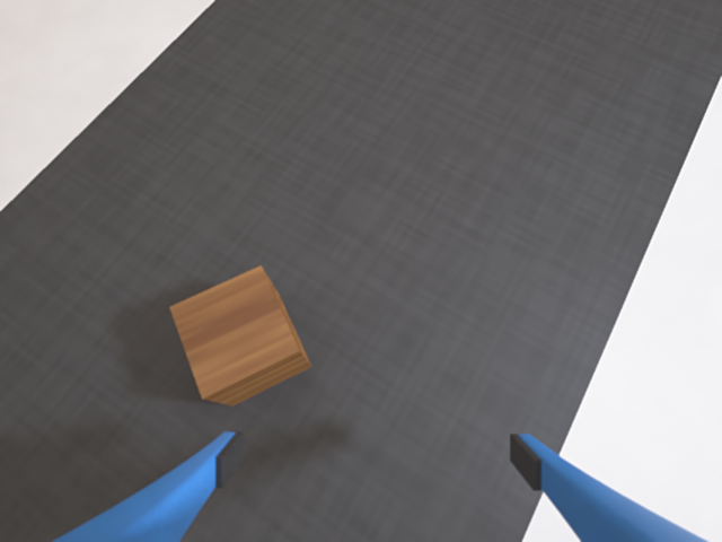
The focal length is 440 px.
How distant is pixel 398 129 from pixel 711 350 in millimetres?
202

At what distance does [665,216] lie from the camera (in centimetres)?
24.4

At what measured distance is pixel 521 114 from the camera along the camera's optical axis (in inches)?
10.61

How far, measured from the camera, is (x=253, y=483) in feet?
0.65

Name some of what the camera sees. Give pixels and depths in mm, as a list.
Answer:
- block (239, 339): 180 mm

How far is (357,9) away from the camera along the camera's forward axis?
0.30 meters

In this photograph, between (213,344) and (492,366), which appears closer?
(213,344)

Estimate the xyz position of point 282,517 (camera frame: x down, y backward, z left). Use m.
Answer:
(0.109, -0.194, 0.035)

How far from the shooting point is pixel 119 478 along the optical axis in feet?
0.66

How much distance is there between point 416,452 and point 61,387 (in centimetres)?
17.5

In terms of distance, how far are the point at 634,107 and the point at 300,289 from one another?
23.2 cm

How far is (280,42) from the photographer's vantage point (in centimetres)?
29.3

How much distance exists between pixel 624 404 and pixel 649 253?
0.08 meters

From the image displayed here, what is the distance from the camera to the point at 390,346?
22.0cm

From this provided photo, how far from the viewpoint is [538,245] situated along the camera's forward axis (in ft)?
0.78

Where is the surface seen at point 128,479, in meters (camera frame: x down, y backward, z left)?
(0.095, -0.200, 0.106)

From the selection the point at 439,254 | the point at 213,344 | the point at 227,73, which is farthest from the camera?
the point at 227,73

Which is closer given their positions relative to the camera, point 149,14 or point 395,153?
point 395,153
